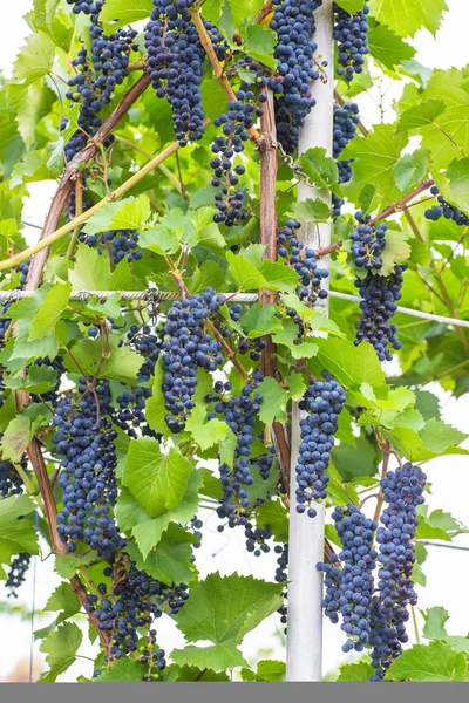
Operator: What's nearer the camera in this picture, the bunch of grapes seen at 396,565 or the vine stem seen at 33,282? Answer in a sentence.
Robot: That would be the bunch of grapes.
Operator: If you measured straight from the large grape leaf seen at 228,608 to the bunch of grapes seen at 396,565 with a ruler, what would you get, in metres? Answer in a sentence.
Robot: They're about 0.23 m apart.
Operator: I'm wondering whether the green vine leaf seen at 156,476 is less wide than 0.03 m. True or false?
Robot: False.
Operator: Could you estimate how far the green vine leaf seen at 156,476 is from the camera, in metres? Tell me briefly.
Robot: Approximately 1.46 m.
